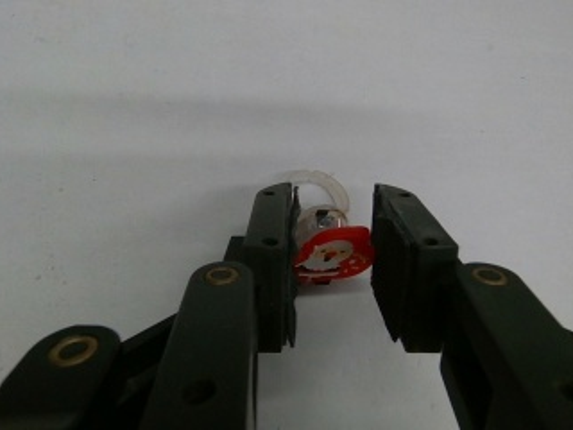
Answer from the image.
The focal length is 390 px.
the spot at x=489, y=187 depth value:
13.5cm
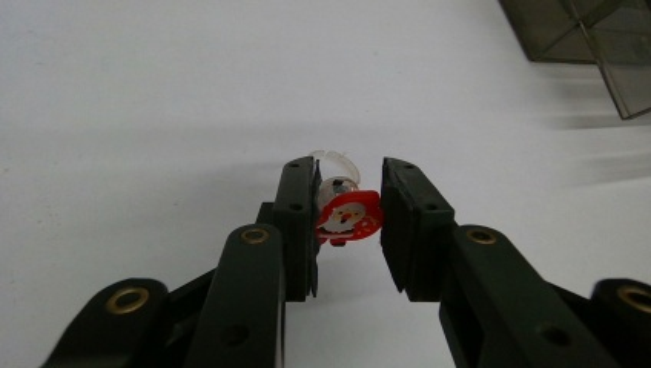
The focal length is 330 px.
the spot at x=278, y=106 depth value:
16.4cm
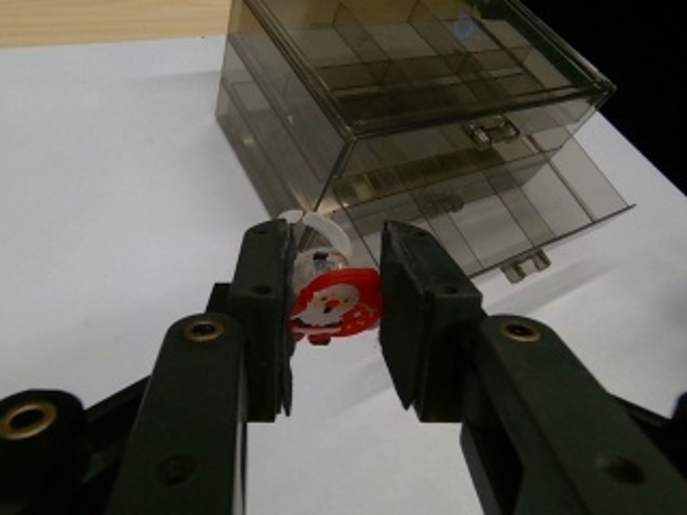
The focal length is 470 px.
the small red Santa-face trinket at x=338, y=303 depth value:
10.6cm
